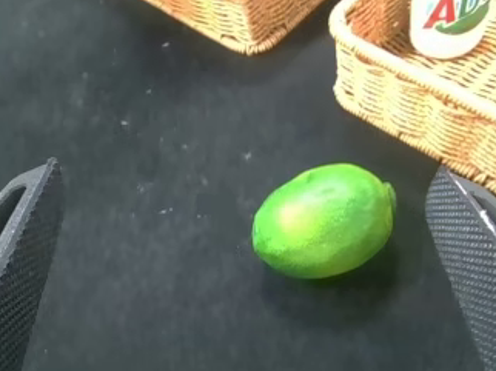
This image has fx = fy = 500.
The true width of the green fruit at (322,225) is 7.6 centimetres.
